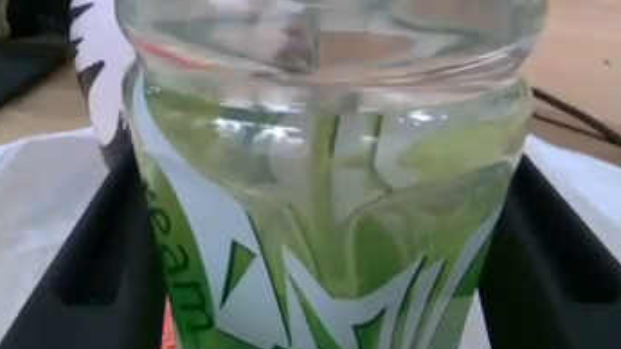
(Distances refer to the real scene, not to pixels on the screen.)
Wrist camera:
Tell me the distance between the spot at pixel (45, 108) and the spot at pixel (299, 267). Round it. Answer in a sentence.

From the spot at pixel (45, 108) to the spot at pixel (299, 267) it is 16 in.

How far into the scene is the spot at pixel (285, 319), counting from the camera? Round it. Answer in a sentence.

The range from the camera to the spot at pixel (285, 319) is 3 in.

What distance separates the spot at pixel (225, 130) from the camera? Round it. Answer in a sentence.

The spot at pixel (225, 130) appears at a camera distance of 3 in.

How far is the spot at pixel (371, 220) away from the spot at pixel (620, 150)? Round it. Answer in a sentence.

The estimated distance from the spot at pixel (620, 150) to the spot at pixel (371, 220) is 13 in.

Which is closer to where the photo was taken from, the spot at pixel (371, 220) or the spot at pixel (620, 150)? Answer in a sentence.

For the spot at pixel (371, 220) versus the spot at pixel (620, 150), closer to the camera is the spot at pixel (371, 220).

Please verify whether the lens is less than 7 in from the spot at pixel (45, 108). (yes/no)

No.

